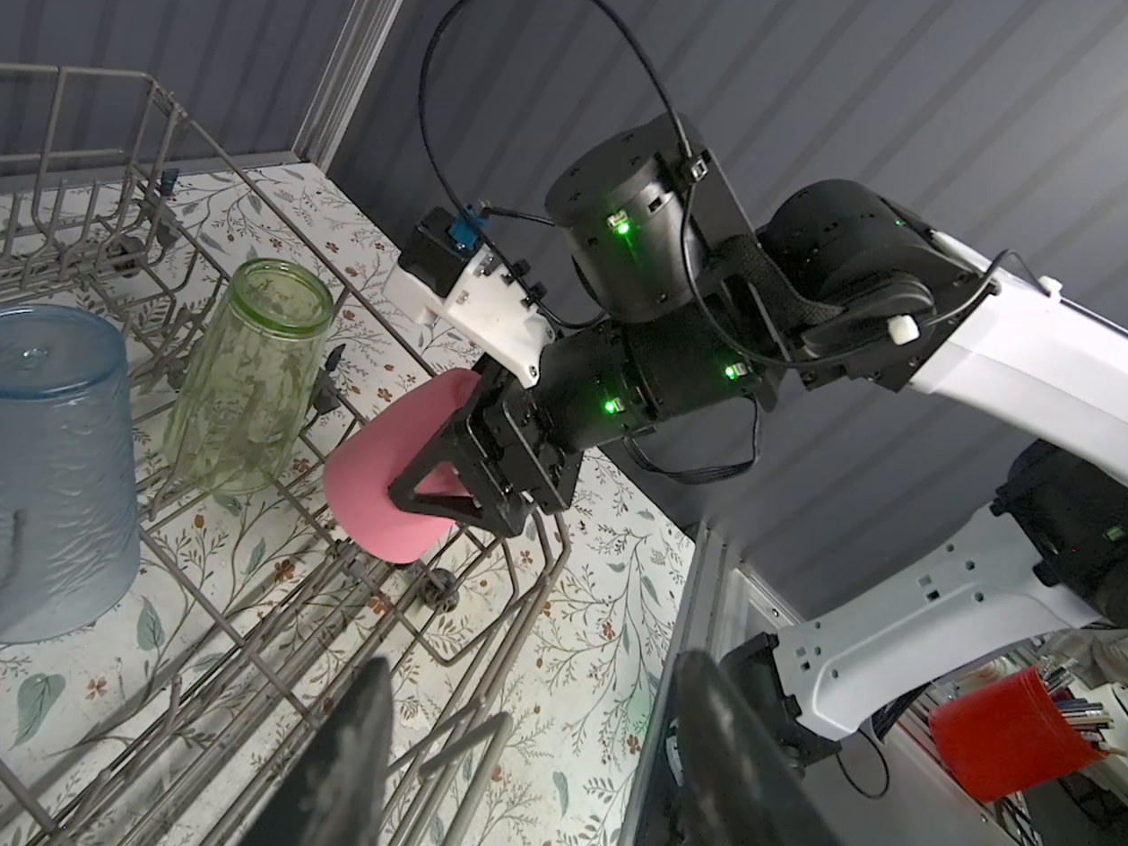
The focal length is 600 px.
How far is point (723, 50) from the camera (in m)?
0.64
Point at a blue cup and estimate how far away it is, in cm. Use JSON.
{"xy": [35, 422], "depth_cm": 25.0}
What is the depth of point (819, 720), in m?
0.43
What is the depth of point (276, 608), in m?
0.39
